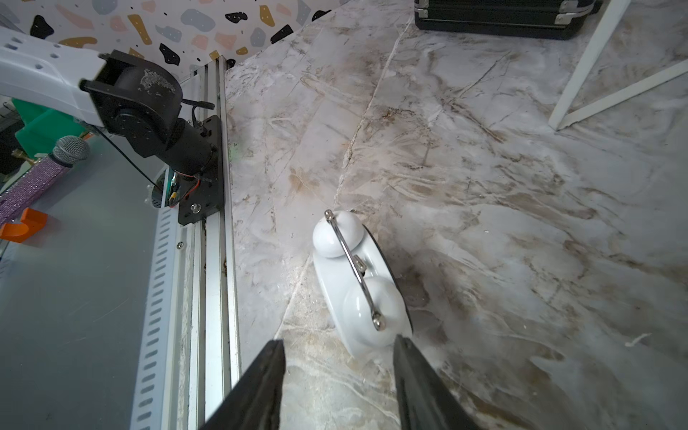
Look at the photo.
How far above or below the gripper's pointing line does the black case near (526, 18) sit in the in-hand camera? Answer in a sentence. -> The black case near (526, 18) is 0.156 m up.
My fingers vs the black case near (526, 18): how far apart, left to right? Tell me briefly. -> Approximately 0.226 m to the right.
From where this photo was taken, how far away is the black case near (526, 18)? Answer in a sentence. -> It's about 0.293 m away.
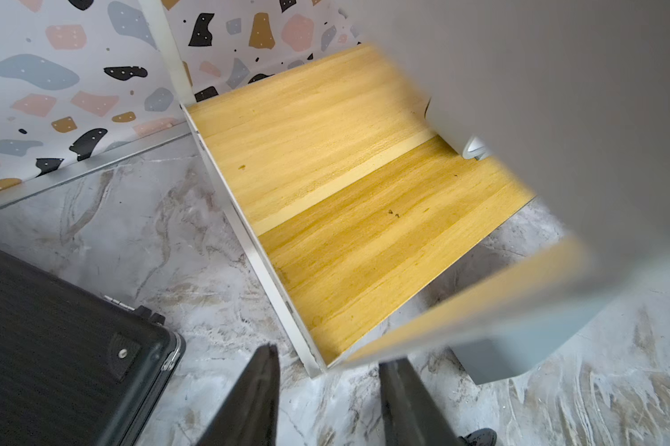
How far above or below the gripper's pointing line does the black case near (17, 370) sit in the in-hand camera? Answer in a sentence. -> The black case near (17, 370) is 0.123 m down.
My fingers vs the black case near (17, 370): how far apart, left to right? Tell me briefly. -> Approximately 0.230 m to the left.
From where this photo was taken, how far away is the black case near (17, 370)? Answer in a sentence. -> It's about 0.220 m away.
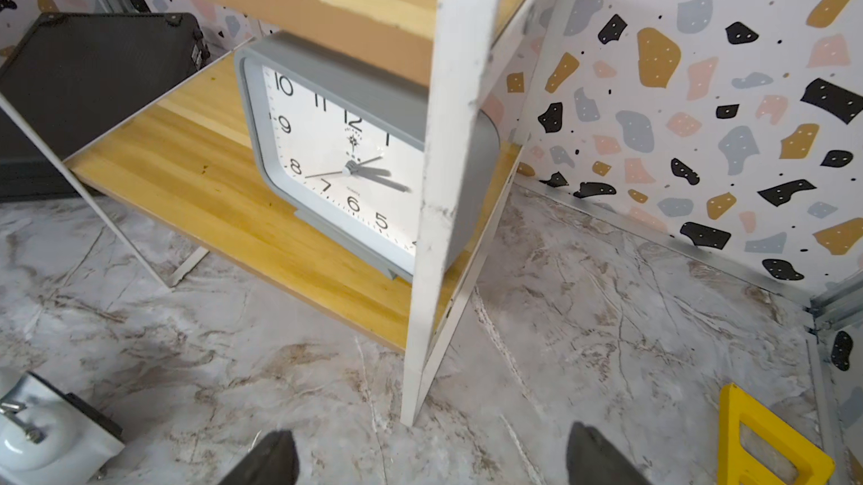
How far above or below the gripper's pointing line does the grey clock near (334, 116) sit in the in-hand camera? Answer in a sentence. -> The grey clock near (334, 116) is 0.049 m up.
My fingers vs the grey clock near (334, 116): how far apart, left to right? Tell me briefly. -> Approximately 0.055 m to the left.
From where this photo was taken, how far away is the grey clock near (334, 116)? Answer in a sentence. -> It's about 0.202 m away.
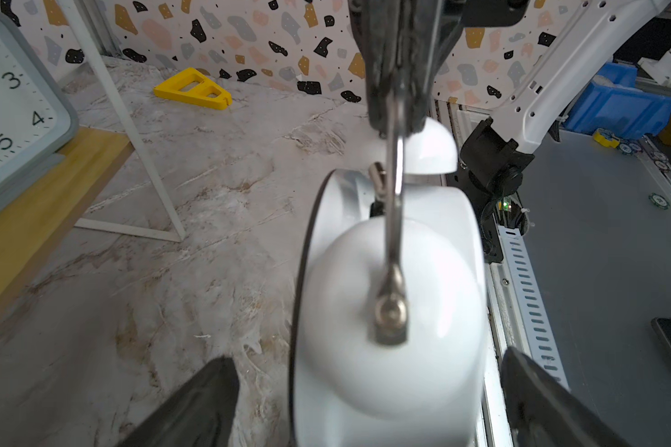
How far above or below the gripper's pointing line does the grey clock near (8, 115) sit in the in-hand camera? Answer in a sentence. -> The grey clock near (8, 115) is 0.038 m up.
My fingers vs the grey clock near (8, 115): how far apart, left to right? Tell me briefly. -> Approximately 0.264 m to the left.
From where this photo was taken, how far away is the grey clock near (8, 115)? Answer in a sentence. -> It's about 0.221 m away.
